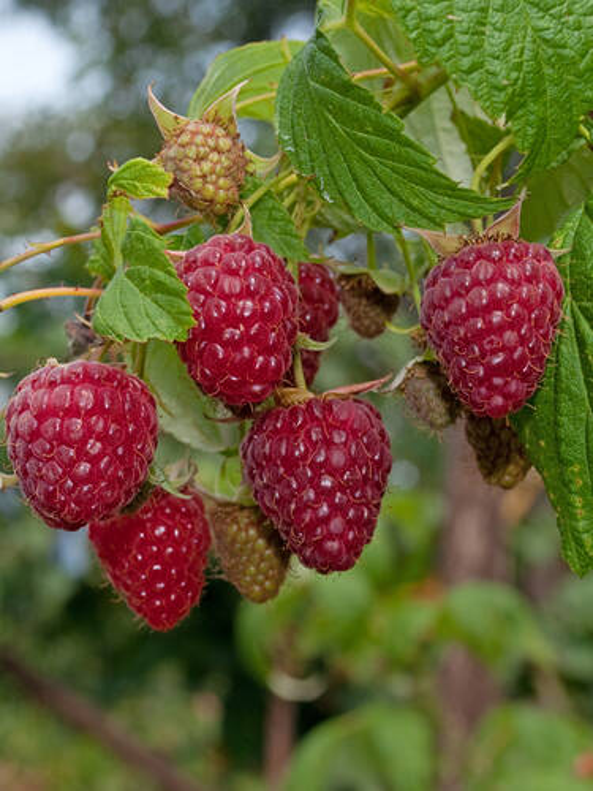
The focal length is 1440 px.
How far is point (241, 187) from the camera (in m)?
0.22
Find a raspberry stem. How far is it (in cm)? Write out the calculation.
Pixel: (408, 268)
Edges: (397, 228), (419, 314)
Size in pixels = √((419 − 397)² + (314 − 228)²) = 89 px
Actual size ≈ 1.4 cm
Depth = focal length × actual size ÷ size in pixels = 1440 × 1.4 ÷ 89 = 22.7 cm
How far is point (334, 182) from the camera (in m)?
0.20
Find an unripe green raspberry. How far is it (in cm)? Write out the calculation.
Pixel: (206, 165)
Edges: (190, 121), (220, 214)
Size in pixels = √((220 − 190)² + (214 − 121)²) = 98 px
Actual size ≈ 1.4 cm
Depth = focal length × actual size ÷ size in pixels = 1440 × 1.4 ÷ 98 = 20.6 cm
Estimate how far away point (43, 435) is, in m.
0.21
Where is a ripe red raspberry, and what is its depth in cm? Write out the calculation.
Pixel: (494, 321)
Edges: (487, 413), (500, 241)
Size in pixels = √((500 − 487)² + (413 − 241)²) = 172 px
Actual size ≈ 2.5 cm
Depth = focal length × actual size ÷ size in pixels = 1440 × 2.5 ÷ 172 = 20.9 cm
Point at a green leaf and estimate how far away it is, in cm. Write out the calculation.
Pixel: (362, 149)
Edges: (282, 78), (446, 222)
Size in pixels = √((446 − 282)² + (222 − 78)²) = 218 px
Actual size ≈ 3.1 cm
Depth = focal length × actual size ÷ size in pixels = 1440 × 3.1 ÷ 218 = 20.5 cm
